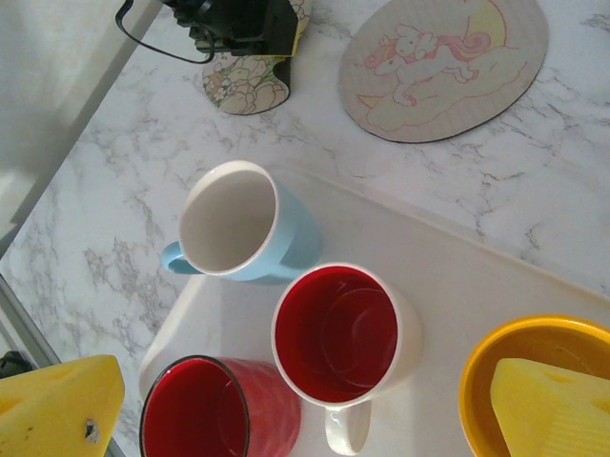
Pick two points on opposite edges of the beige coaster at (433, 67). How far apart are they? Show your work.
Physical span ~ 17.6 cm
Opposite edges: (340, 70), (538, 70)
Apparent span = 538 - 340 = 198 px
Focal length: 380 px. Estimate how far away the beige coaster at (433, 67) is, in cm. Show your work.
Depth = focal length * physical span / apparent span = 380 * 17.6 / 198 = 33.8 cm
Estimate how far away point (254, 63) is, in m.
0.442
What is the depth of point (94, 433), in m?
0.084
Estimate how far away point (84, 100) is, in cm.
60.4
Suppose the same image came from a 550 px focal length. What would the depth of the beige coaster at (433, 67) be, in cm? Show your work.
Depth = focal length * physical span / apparent span = 550 * 17.6 / 198 = 48.9 cm
